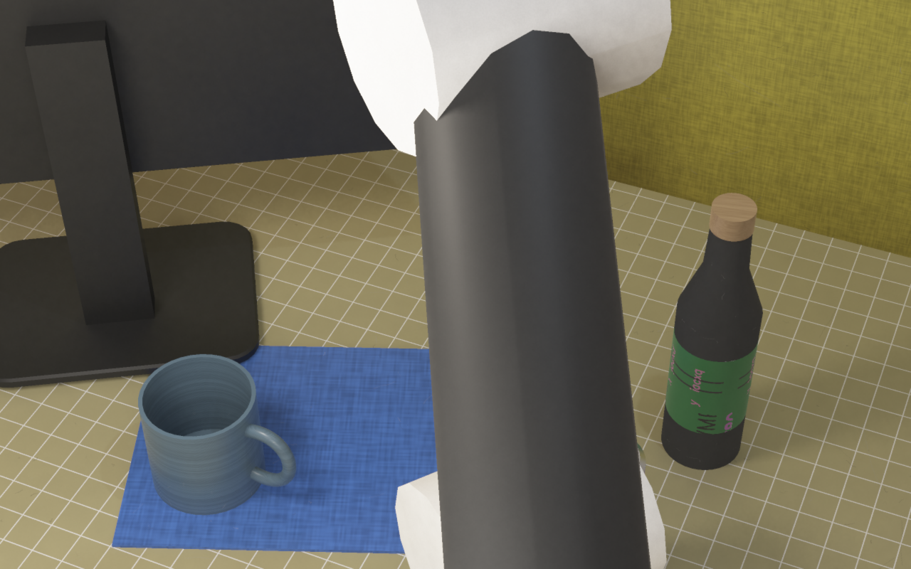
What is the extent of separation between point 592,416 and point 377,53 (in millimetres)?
204

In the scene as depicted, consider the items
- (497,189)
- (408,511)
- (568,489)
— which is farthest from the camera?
(408,511)

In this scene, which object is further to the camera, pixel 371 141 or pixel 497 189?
pixel 371 141

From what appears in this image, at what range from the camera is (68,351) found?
1.305 meters

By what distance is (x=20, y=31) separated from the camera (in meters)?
1.165

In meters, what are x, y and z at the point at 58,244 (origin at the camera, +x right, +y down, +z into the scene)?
(-0.337, -0.034, 1.399)

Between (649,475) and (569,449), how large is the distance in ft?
1.942

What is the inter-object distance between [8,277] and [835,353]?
0.680 m

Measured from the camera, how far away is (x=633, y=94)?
4.997 ft

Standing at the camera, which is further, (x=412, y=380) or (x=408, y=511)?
(x=412, y=380)

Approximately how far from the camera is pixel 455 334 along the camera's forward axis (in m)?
0.677

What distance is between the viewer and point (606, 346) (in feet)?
2.206

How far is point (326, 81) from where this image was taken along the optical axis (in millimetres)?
1230

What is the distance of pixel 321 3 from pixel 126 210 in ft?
0.731

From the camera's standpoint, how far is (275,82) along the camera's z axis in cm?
122.4

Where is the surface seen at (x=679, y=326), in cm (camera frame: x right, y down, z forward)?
(15.7, 2.9, 115.5)

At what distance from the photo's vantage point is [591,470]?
647 mm
